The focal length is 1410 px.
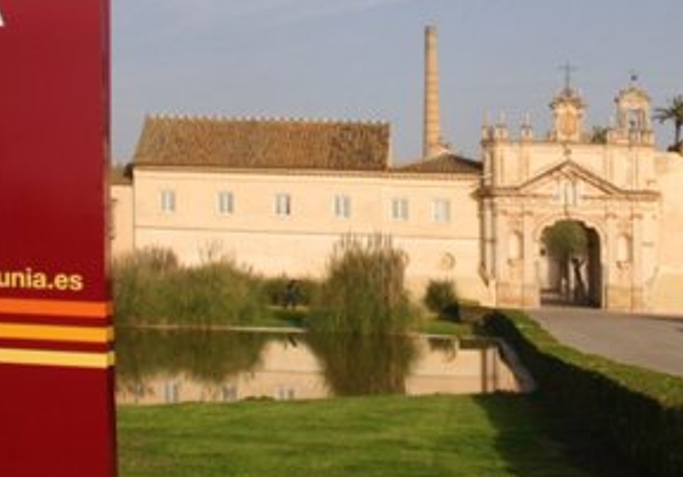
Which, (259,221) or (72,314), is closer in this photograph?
(72,314)

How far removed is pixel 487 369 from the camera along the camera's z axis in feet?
96.4

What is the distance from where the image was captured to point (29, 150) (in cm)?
907

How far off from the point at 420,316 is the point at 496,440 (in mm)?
24403

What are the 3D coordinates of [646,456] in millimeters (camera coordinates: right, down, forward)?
(2616, 1870, 12126)

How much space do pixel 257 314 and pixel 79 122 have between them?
30646mm

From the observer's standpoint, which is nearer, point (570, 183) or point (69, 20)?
point (69, 20)

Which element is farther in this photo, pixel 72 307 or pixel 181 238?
pixel 181 238

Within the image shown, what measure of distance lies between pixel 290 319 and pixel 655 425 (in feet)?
101

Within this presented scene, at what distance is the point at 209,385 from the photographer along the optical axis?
81.3 ft

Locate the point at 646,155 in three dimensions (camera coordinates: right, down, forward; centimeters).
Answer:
(1155, -311, 5269)

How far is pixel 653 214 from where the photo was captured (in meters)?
52.3

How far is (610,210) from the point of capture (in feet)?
172

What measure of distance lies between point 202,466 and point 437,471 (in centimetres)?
207

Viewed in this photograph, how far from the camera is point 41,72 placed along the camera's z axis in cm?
900

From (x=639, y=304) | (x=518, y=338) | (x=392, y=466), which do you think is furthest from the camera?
(x=639, y=304)

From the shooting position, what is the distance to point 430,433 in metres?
15.4

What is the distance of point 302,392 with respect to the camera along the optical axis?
2452 cm

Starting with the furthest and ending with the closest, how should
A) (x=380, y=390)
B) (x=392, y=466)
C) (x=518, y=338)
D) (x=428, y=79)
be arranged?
(x=428, y=79)
(x=518, y=338)
(x=380, y=390)
(x=392, y=466)

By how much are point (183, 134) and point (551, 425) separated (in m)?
39.1

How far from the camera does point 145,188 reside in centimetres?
5303

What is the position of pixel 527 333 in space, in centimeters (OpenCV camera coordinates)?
(376, 191, 2846)

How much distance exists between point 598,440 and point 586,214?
38.3 meters
